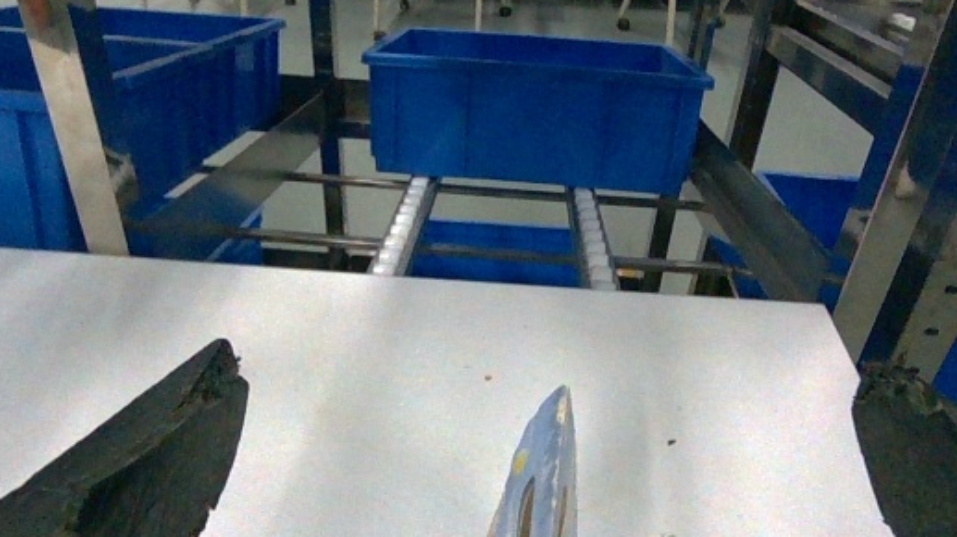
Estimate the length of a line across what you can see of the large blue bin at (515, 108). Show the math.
Actual size ≈ 43.6 cm
Edge pixels: (373, 97), (696, 122)
Size in pixels = √((696 - 373)² + (122 - 97)²) = 324 px
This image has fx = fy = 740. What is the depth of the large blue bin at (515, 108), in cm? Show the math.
Distance from the camera = focal length · actual size / size in pixels = 740 · 43.6 / 324 = 99.6 cm
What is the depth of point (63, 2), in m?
0.524
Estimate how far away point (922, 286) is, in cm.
63.5
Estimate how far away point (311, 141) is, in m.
1.242
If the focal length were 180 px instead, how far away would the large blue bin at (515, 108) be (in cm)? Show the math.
Distance from the camera = focal length · actual size / size in pixels = 180 · 43.6 / 324 = 24.2 cm
